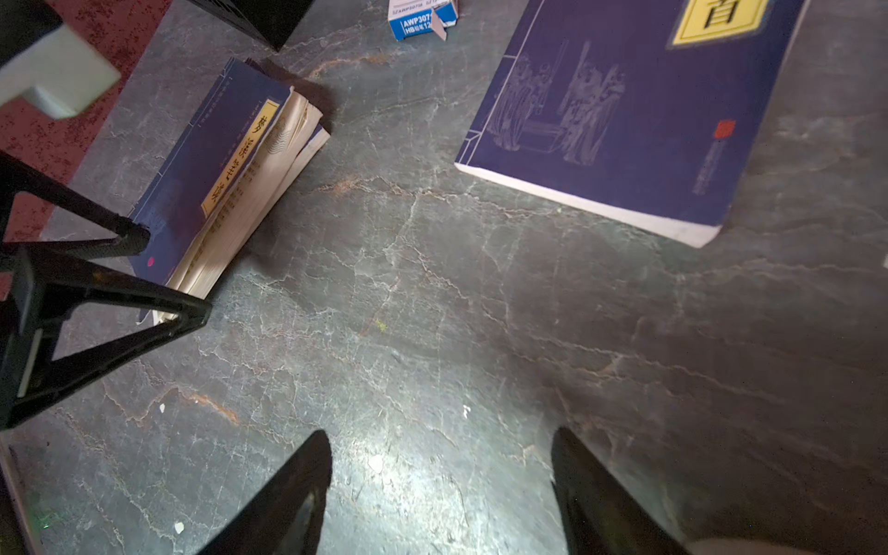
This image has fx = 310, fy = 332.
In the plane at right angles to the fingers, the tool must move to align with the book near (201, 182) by 191 millimeters left and 37 millimeters up.
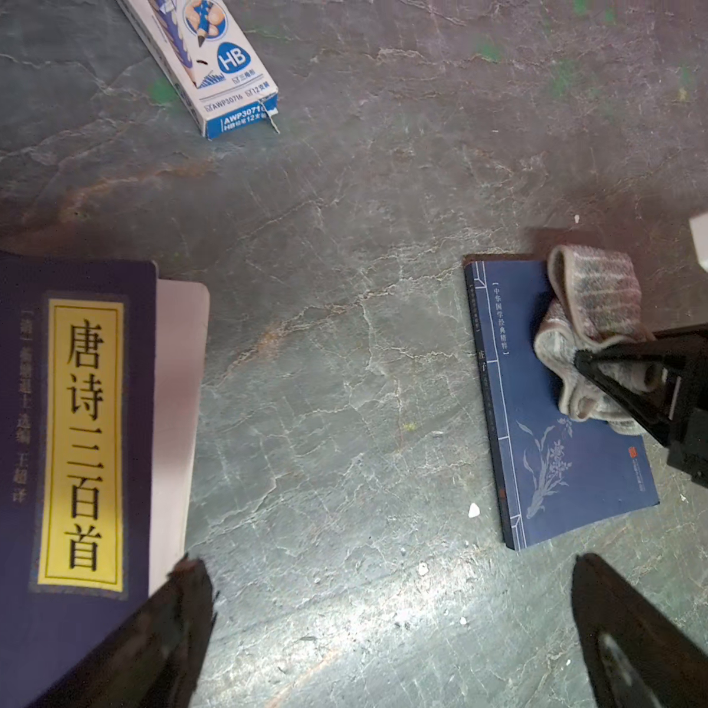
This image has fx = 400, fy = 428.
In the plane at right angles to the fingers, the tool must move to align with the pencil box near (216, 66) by 98 millimeters left and 121 millimeters up.
